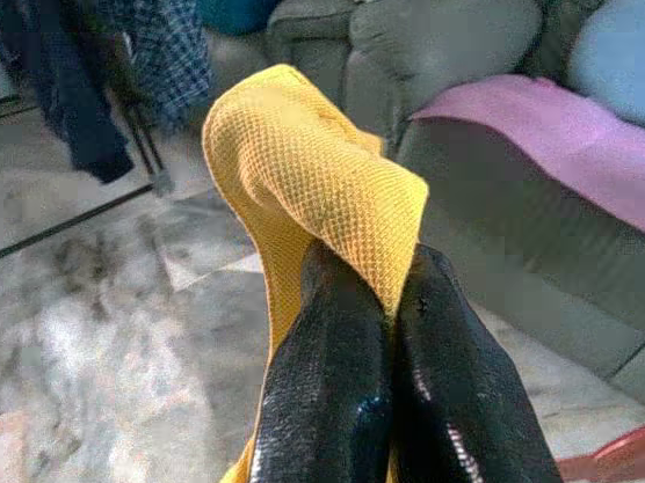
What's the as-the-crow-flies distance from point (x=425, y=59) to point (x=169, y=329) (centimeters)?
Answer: 73.5 centimeters
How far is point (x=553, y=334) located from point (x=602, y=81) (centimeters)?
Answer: 53.9 centimeters
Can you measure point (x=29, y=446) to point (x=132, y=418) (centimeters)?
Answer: 16.1 centimeters
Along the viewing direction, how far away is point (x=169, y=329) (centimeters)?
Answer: 97.8 centimeters
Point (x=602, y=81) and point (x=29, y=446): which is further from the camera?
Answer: point (x=602, y=81)
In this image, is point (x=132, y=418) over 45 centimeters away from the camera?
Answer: yes
